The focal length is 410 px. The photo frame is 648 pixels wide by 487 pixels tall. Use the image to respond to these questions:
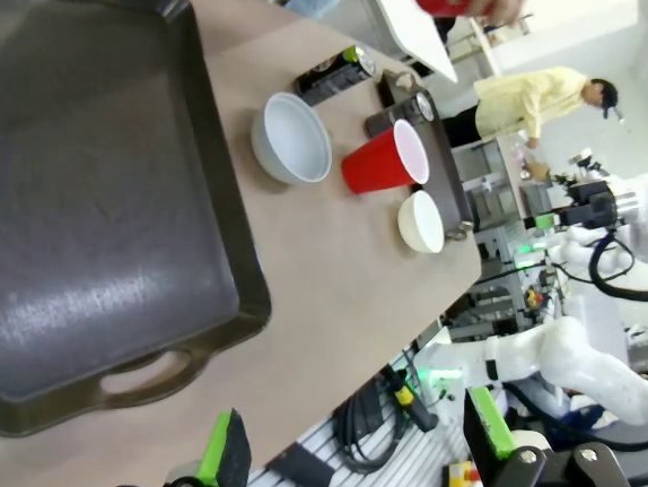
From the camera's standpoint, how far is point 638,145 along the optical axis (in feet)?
11.898

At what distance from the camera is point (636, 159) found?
3648 millimetres

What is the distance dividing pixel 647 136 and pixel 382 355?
4909 mm

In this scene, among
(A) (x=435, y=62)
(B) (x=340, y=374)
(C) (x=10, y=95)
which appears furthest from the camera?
(A) (x=435, y=62)

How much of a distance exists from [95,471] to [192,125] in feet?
1.089

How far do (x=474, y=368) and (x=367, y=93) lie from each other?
632mm

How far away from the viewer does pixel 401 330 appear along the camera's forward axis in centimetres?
61.0

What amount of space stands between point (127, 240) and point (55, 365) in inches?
4.69

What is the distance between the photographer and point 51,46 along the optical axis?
26.6 centimetres

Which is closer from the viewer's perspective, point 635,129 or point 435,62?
point 435,62

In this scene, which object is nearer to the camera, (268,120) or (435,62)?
(268,120)

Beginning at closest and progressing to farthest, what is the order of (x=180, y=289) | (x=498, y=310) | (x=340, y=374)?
(x=180, y=289)
(x=340, y=374)
(x=498, y=310)

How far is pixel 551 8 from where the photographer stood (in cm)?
335.6

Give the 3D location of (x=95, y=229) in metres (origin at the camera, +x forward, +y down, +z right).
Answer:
(0.290, -0.012, -0.181)

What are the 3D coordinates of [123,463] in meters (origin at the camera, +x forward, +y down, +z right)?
(0.262, 0.171, -0.158)

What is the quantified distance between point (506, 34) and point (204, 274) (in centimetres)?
468.6

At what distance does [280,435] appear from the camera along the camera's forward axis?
1.273ft

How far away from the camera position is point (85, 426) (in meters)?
0.246

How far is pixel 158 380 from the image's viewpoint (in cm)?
31.3

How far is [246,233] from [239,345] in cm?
10.9

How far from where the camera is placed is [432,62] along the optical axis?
1.121 metres

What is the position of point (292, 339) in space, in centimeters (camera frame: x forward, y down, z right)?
(44.0, 10.5, -3.4)

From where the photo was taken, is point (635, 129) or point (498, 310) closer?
point (498, 310)
